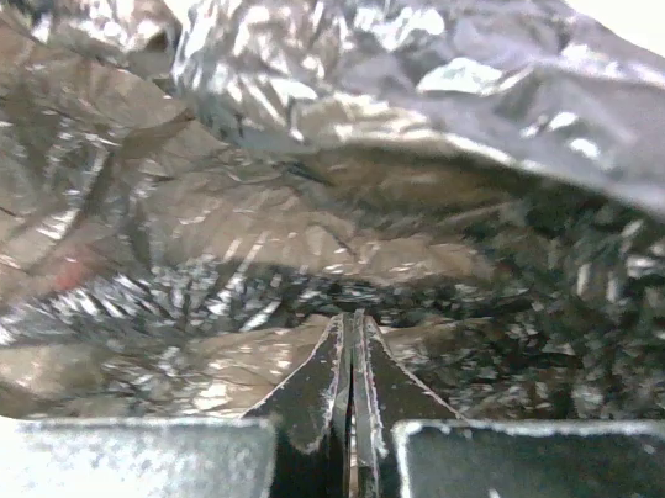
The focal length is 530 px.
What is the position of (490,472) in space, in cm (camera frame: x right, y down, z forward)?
(1.0, 1.3, 3.1)

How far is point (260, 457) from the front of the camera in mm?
34

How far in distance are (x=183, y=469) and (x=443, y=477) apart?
0.052ft

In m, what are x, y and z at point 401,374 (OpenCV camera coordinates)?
(0.013, 0.024, 0.099)

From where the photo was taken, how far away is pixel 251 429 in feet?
0.115

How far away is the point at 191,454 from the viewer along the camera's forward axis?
0.108 ft

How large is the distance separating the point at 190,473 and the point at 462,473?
0.016 metres

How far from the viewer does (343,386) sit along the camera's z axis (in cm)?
9.6

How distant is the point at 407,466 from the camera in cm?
3.3

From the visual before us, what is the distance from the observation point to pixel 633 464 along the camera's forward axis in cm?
3.1

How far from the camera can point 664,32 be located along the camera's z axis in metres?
0.394

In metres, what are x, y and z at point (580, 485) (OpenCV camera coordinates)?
(0.015, 0.014, 0.030)

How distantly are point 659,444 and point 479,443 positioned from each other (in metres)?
0.011

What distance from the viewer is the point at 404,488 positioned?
32 mm

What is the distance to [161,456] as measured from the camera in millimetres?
33
